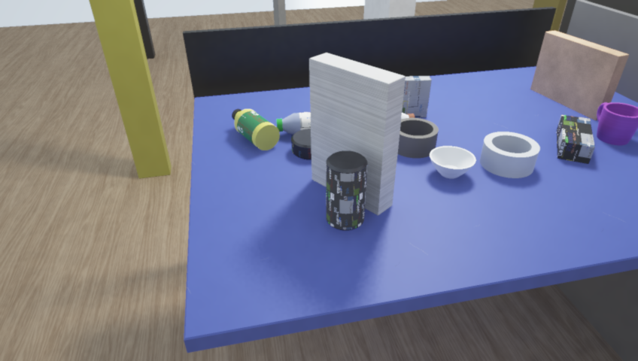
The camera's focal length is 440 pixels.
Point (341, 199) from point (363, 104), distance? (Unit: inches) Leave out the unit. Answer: 6.0
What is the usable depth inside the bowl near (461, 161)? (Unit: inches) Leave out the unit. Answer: 1.3
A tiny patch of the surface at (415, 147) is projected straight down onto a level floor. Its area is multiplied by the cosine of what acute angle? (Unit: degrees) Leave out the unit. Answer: 90
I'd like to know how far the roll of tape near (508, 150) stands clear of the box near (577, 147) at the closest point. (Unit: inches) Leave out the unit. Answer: 2.5
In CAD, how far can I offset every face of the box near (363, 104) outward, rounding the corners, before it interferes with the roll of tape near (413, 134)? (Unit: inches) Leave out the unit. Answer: 6.2
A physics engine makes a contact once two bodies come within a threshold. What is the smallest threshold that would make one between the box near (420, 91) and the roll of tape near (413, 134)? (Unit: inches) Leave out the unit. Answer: 3.9
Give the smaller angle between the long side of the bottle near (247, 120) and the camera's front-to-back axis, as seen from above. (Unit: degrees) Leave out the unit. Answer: 35
